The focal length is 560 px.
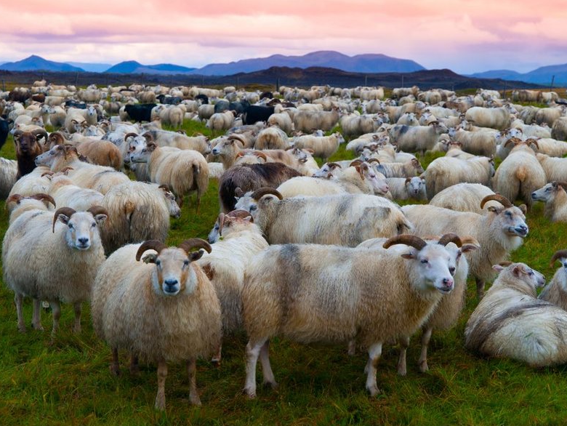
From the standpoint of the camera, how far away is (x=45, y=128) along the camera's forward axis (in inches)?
936

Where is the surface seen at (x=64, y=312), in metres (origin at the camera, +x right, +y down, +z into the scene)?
(-2.75, 1.25, 7.05)

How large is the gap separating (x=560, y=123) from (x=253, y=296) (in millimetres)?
19257

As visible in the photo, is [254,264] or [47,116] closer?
[254,264]

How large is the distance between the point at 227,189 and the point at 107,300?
4967 mm

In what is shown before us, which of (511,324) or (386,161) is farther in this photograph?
(386,161)

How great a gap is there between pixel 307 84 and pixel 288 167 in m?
55.3

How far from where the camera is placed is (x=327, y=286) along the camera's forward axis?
4.98m

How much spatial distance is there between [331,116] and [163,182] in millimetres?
13836

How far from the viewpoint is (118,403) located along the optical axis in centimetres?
475

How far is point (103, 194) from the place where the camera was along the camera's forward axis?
8.68 m

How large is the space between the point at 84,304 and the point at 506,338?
515 centimetres

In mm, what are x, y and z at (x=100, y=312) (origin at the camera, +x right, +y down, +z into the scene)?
(-1753, 958, 5390)

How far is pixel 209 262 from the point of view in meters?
5.54

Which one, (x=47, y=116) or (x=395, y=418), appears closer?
(x=395, y=418)

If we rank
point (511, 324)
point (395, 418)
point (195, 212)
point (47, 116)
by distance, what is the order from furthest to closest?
point (47, 116) > point (195, 212) > point (511, 324) > point (395, 418)

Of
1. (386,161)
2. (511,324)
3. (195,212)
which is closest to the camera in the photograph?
(511,324)

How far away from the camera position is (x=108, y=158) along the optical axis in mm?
12959

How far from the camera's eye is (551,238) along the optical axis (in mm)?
9835

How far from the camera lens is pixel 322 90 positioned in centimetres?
4788

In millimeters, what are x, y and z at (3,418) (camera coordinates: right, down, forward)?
(-2212, 1621, 4450)

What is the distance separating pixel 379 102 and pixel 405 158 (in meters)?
18.8

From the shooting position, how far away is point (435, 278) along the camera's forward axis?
473 cm
